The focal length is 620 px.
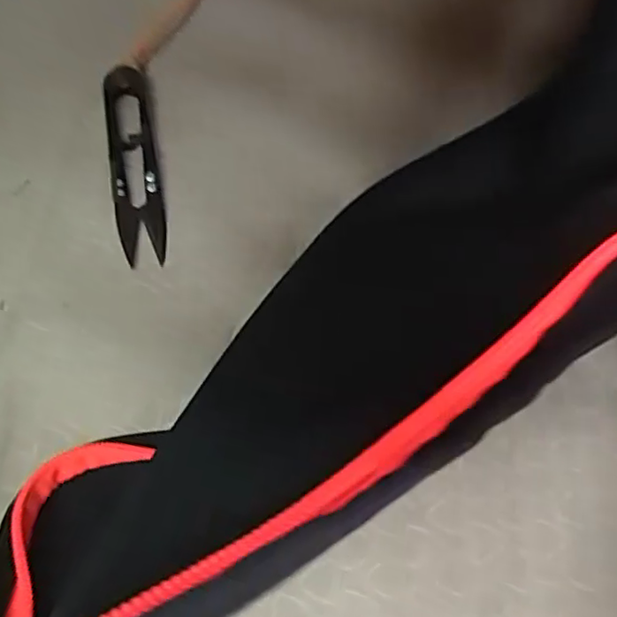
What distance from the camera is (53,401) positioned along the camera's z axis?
0.243 metres

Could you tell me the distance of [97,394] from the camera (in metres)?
0.245

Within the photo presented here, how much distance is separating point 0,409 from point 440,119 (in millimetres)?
229

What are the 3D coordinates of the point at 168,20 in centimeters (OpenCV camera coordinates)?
(-7.3, -15.1, 32.3)

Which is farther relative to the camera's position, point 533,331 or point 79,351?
point 79,351

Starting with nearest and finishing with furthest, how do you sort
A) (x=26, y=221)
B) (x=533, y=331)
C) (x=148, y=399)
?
(x=533, y=331)
(x=148, y=399)
(x=26, y=221)

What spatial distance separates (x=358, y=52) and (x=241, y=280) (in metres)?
0.141

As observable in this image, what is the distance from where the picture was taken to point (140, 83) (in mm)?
300

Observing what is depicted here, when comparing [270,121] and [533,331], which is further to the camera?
[270,121]

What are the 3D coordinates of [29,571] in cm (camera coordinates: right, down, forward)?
(-8.7, 8.2, 19.3)

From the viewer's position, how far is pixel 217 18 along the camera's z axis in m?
0.319

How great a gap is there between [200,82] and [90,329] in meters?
0.131

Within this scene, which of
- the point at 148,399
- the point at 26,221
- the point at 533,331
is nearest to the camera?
the point at 533,331

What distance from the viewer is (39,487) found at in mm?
215

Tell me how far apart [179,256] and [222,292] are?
0.083ft

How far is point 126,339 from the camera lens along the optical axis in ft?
0.835

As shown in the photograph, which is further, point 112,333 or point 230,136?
point 230,136

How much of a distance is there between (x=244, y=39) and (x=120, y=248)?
13.0 cm

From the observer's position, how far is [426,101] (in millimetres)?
301

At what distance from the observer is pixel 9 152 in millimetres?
286

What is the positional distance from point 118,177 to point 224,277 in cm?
6.9

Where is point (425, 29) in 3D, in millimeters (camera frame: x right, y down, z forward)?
(61, -146, 322)

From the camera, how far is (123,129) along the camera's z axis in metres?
0.292
